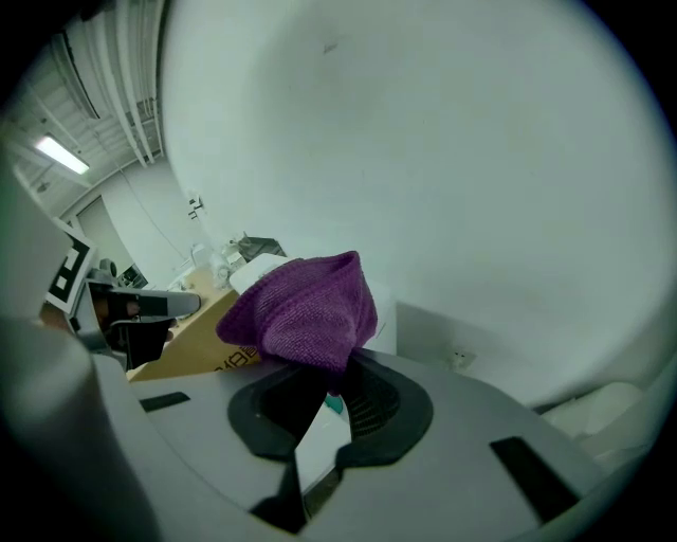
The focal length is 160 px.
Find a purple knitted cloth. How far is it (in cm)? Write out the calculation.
Location: (311, 309)
Endpoints: (287, 359), (315, 258)
Span in the image = √((315 - 287)² + (359 - 258)²) = 105 px
Physical span ≈ 6.4 cm
Depth = focal length × physical span / span in the image = 160 × 6.4 / 105 = 9.8 cm
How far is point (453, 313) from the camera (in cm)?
26.5
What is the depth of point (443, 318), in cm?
28.2
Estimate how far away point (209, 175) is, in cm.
67.1
